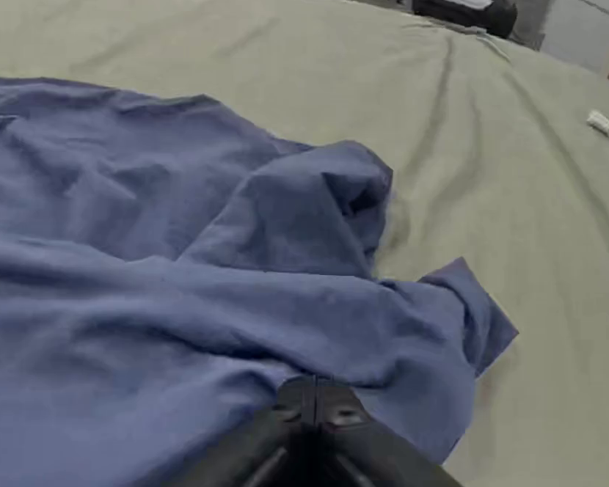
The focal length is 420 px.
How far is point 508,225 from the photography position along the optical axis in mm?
321

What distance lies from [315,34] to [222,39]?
0.149 m

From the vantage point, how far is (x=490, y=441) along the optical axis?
0.634 feet

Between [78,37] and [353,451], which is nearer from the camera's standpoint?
[353,451]

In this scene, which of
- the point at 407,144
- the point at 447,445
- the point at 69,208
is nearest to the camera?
the point at 447,445

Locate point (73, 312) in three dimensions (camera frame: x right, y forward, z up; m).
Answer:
(-0.112, 0.183, -0.036)

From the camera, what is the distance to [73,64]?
1.314ft

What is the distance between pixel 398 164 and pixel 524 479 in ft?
0.870

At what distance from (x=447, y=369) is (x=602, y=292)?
21.8 centimetres

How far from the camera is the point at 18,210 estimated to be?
0.781ft

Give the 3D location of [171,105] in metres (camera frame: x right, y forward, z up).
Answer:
(-0.112, 0.322, 0.112)

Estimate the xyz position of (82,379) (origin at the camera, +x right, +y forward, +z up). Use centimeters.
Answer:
(-10.3, 17.2, -6.5)

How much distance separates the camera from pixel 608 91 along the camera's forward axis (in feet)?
2.364

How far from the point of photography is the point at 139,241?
0.226m

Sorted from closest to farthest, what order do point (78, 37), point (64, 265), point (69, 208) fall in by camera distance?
point (64, 265) → point (69, 208) → point (78, 37)

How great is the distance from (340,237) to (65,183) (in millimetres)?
186

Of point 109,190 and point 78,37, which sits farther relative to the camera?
point 78,37

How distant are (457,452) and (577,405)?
0.093 m

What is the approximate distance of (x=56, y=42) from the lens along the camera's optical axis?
17.19 inches

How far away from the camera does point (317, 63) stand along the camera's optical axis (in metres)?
0.489

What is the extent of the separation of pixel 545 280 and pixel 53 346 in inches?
12.62

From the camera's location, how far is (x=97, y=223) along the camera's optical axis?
0.230 metres
